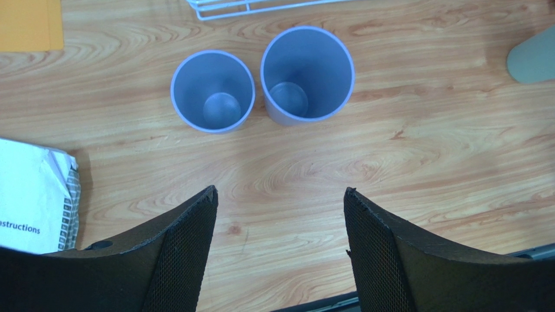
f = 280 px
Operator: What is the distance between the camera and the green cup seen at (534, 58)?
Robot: 15.1in
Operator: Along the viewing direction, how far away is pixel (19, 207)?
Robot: 12.7in
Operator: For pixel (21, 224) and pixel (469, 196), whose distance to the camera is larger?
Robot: pixel (469, 196)
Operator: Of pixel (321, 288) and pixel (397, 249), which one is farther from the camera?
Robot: pixel (321, 288)
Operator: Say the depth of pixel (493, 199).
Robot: 16.5in
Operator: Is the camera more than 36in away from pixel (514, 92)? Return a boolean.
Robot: false
